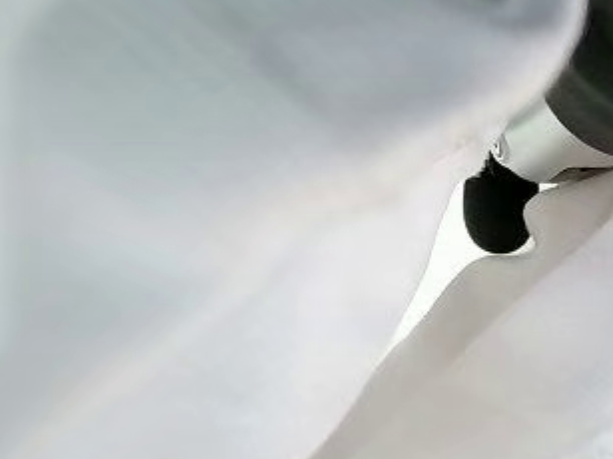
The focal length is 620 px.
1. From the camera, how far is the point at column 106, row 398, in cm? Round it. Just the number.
7
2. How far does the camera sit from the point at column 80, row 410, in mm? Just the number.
69
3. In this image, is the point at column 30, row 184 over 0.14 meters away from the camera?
nope
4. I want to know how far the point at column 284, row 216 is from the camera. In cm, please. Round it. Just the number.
6
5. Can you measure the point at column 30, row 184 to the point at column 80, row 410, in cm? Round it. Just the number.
2
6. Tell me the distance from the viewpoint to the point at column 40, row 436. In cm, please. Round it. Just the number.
7
